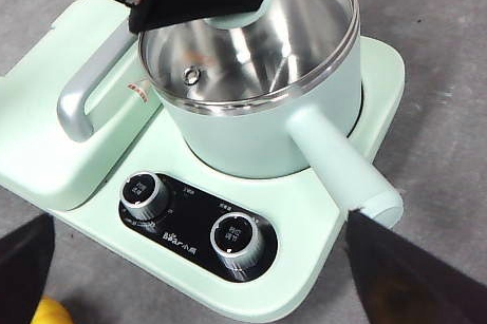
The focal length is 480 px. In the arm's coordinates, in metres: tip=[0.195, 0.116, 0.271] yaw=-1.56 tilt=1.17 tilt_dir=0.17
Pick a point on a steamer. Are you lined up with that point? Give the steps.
Steamer: at (265, 125)
Spot straight below the gripper: below the image
Offset right in the image ≈ 0.002 m
Offset up in the image ≈ 0.143 m
Image right, in the arm's axes = (cos(yaw), sin(yaw)) = (cos(-1.56), sin(-1.56)) = (0.011, -1.000)
Image up, in the arm's axes = (-sin(yaw), cos(yaw)) = (1.000, 0.011)
Move = offset right × image right + offset up × image up = 0.002 × (0.011, -1.000) + 0.143 × (1.000, 0.011) = (0.143, 0.000) m
Goal = tip + move = (0.195, 0.116) + (0.143, 0.000) = (0.338, 0.116) m
Length of the move = √(0.143² + 0.000²) = 0.143 m
Lined up (within 0.02 m)? 0.143 ≥ 0.02, so no
